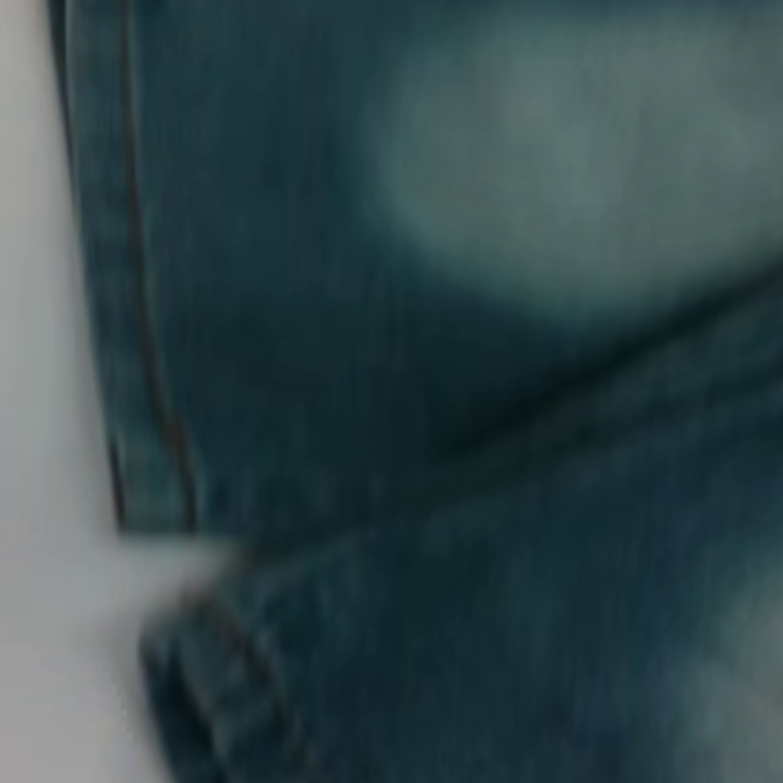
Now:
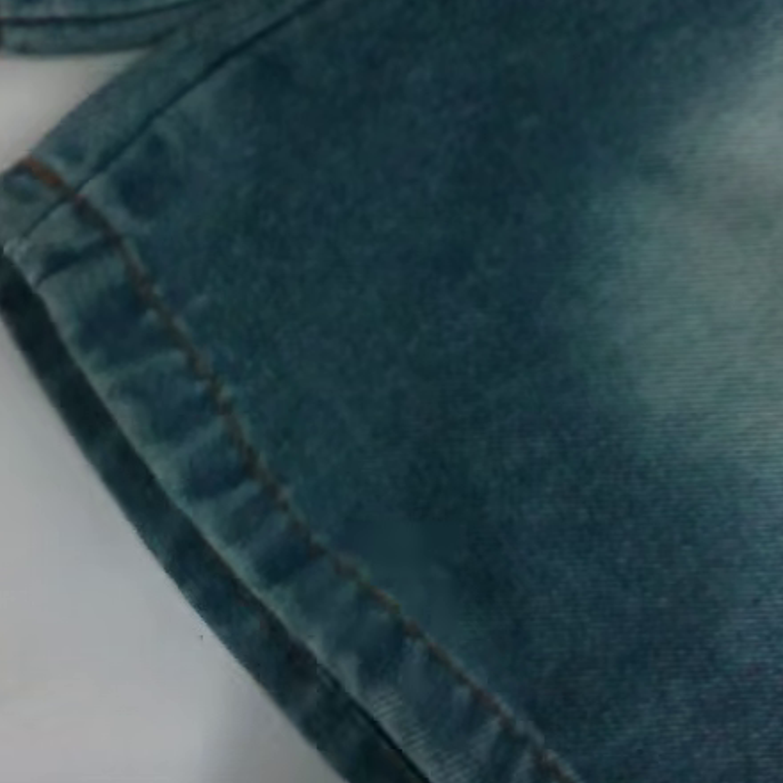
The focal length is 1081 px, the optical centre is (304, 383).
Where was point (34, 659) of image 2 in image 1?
out of view
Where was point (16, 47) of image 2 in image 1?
[208, 529]
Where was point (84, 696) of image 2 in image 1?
out of view
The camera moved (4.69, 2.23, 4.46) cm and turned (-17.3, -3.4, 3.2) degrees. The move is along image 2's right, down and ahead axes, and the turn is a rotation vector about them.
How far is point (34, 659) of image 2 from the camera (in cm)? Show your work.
Same point in image 1: out of view, so can't triangulate
Depth ≈ 20.2 cm
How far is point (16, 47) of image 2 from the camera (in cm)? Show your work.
Same point in image 1: (208, 529)
Lens distortion: small
With the camera's turn undone = (208, 529) rotated by (17.3, 3.4, -3.2) degrees = (272, 204)
Parallax in x = 272 - 16 = 256 px
Pixels from centre = 272 - 304 = -32 px
Depth = (focal length × move right - pixels from centre × move ahead) / parallax = (1081 × 4.69 - (-32) × 4.46) / 256 = (5069.89 - (-142.72)) / 256 = 5212.61 / 256 = 20.4 cm
